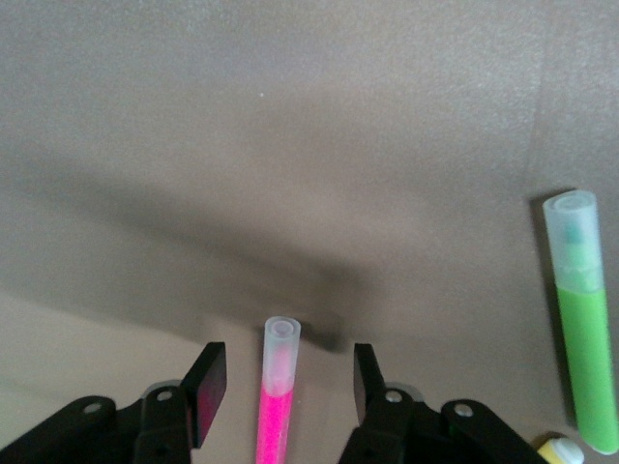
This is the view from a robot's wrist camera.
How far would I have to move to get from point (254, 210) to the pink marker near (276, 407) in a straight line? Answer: around 9.6 cm
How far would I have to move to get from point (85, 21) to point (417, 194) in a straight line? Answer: around 12.4 cm
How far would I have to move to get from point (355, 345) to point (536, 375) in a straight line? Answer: around 8.3 cm
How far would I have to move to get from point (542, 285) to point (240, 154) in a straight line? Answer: around 12.5 cm
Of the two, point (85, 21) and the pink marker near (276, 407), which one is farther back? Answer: the pink marker near (276, 407)
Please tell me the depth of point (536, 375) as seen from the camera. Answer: around 16.4 cm
